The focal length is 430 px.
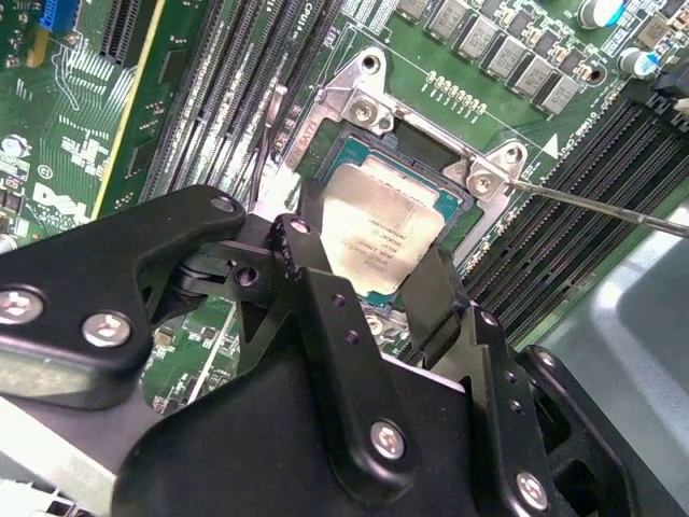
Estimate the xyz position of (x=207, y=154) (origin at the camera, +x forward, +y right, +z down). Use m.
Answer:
(0.145, -0.046, -0.034)

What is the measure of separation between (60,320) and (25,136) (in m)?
0.121

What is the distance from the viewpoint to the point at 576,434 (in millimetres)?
97

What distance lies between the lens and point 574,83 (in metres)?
0.128

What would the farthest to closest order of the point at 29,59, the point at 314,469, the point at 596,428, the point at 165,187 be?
the point at 165,187 > the point at 29,59 > the point at 596,428 > the point at 314,469

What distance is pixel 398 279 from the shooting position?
160 mm

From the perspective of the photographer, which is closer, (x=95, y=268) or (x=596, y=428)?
(x=95, y=268)

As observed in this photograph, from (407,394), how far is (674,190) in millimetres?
130

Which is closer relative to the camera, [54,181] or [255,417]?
[255,417]

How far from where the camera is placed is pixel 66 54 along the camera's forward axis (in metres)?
0.133

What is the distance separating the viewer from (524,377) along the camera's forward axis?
10.0 cm

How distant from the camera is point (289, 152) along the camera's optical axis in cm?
14.5

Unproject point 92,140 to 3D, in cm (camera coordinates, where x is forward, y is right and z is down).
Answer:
(14.6, -8.7, -4.0)

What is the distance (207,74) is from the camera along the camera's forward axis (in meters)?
0.133

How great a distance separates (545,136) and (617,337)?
77 millimetres

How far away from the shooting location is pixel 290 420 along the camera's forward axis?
67 mm

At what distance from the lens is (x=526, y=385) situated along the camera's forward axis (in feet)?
0.322

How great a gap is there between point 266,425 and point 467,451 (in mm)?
39

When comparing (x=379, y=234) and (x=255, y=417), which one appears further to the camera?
(x=379, y=234)

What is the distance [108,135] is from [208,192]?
0.064m

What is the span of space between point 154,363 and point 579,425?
6.82 inches

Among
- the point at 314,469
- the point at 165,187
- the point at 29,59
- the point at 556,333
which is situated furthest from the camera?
the point at 556,333

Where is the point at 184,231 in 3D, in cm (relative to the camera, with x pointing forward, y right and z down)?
(9.2, -3.4, -0.5)
